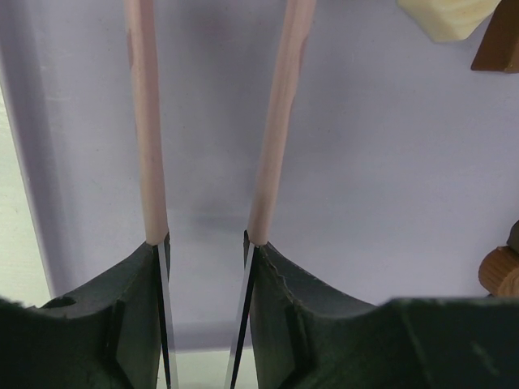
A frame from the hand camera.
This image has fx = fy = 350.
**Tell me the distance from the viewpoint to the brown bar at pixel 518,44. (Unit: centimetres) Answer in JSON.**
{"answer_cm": 12.7}

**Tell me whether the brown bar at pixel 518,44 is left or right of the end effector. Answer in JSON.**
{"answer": "right"}

